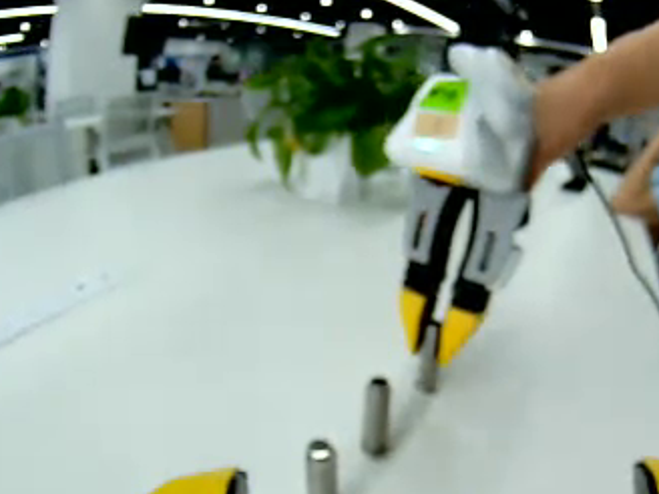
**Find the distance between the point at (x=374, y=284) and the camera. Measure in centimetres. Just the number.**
46.8

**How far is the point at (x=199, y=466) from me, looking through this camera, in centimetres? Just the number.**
23.1

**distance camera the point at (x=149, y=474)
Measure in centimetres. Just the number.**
22.0

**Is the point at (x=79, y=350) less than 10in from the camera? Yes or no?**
no

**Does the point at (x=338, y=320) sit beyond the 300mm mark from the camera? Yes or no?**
yes

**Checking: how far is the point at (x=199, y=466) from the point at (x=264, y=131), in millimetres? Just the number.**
659

